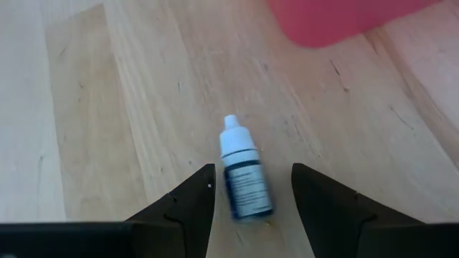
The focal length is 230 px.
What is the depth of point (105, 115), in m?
0.106
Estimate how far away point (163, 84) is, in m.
0.105
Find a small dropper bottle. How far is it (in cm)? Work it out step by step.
Location: (242, 178)
Opposite edges: (233, 114), (253, 219)
Apparent span = sqrt((253 - 233)**2 + (219 - 114)**2) = 107 px
Physical span ~ 4.3 cm
Depth = focal length * physical span / apparent span = 230 * 4.3 / 107 = 9.2 cm
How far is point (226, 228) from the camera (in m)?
0.092
